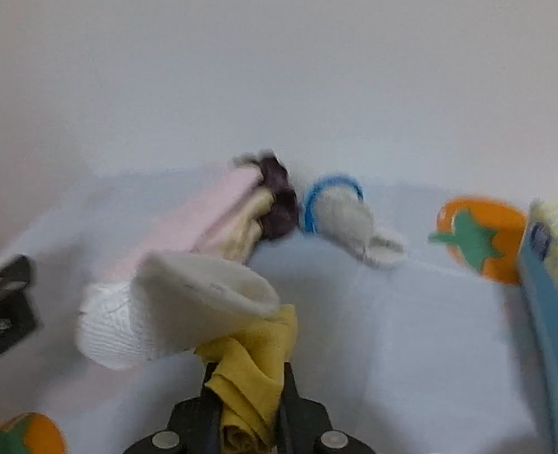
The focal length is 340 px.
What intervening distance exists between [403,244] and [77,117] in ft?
1.199

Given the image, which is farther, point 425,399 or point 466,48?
point 466,48

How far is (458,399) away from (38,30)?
1.639 feet

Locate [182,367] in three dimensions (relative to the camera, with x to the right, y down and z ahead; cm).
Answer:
(-4.9, 7.2, 16.0)

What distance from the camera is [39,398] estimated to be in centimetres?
14.4

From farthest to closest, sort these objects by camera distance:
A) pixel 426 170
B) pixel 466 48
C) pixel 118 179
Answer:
pixel 118 179, pixel 426 170, pixel 466 48

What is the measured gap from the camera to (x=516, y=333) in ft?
0.479

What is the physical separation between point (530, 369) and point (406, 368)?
0.229 ft

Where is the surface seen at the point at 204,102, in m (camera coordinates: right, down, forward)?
(-0.065, -0.114, 0.291)

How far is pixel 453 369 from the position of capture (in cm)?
13.8

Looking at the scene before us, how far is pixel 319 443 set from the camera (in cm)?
7.0

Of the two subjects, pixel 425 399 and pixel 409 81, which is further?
pixel 409 81

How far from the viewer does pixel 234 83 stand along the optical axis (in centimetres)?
27.1

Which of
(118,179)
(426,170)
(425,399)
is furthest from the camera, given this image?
(118,179)

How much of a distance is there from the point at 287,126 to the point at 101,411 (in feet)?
0.824

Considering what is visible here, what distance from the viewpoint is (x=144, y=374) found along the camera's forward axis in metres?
0.158

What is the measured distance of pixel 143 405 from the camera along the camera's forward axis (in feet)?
0.470

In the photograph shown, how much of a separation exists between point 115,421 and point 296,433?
4.45 inches

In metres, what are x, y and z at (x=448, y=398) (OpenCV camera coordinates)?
(0.079, 0.073, 0.127)

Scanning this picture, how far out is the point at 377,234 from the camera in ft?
0.682

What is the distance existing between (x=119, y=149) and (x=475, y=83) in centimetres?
35.7

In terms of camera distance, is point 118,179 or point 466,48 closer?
point 466,48

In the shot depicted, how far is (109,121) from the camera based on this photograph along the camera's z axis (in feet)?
1.085
